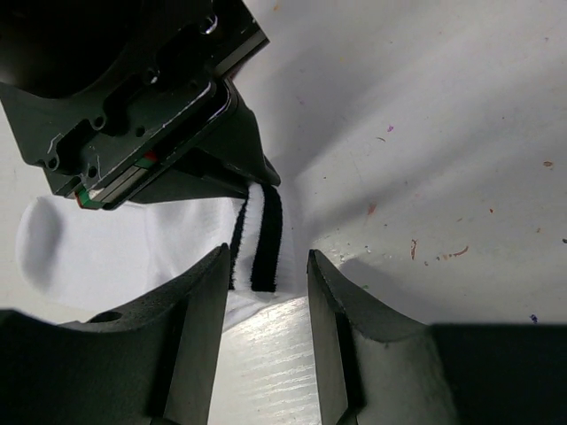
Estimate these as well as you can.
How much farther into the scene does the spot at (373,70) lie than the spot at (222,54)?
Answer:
~9.1 cm
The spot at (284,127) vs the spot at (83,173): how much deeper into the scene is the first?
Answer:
~9.7 cm
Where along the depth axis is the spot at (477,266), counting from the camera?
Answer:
~14.4 cm
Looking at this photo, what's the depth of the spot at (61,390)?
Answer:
~4.4 cm
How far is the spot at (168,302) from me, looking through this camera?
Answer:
~8.6 cm
